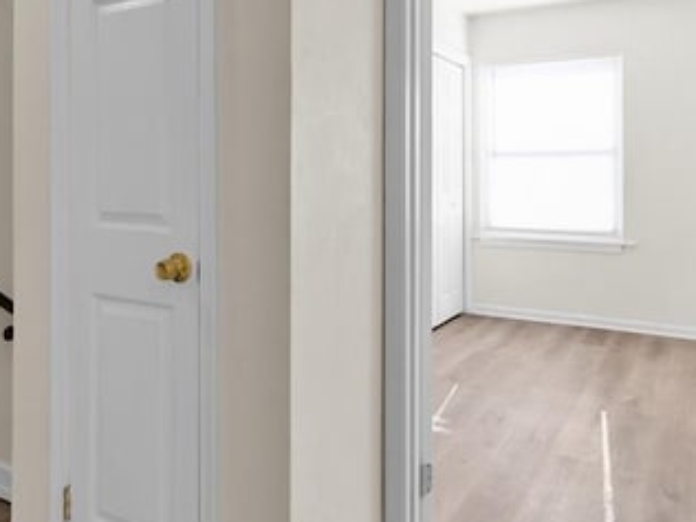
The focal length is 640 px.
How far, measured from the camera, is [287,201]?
146 centimetres

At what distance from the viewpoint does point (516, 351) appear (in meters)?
4.65

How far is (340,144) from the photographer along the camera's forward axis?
1.63m

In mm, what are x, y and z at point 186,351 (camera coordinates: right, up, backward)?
(-412, -221, -1630)

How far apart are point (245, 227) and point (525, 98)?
444 centimetres

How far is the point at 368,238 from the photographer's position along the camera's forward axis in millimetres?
1819

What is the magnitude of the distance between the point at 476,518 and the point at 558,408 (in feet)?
4.22

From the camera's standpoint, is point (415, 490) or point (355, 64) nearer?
point (355, 64)

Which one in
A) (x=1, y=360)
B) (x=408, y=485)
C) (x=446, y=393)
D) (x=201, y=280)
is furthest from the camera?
(x=446, y=393)

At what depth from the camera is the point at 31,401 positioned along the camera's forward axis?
1935mm

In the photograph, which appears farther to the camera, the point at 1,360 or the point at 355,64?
the point at 1,360

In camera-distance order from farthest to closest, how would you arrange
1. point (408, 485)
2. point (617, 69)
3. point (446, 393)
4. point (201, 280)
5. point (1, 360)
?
point (617, 69) > point (446, 393) > point (1, 360) > point (408, 485) > point (201, 280)

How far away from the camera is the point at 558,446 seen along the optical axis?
3.13 meters

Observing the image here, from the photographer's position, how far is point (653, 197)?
507 centimetres

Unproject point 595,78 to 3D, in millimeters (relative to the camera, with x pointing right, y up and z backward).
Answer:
(1935, 1460, -5142)

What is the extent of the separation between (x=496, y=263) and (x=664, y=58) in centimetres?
202

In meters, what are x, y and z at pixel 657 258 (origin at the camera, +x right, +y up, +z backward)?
(2.29, 0.05, -5.11)

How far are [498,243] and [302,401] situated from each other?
4.31 m

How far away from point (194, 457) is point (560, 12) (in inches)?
187

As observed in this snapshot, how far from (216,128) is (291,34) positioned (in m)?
0.29

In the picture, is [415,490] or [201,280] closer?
[201,280]

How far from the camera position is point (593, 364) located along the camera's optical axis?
4.38 m

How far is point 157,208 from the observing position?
1.63m
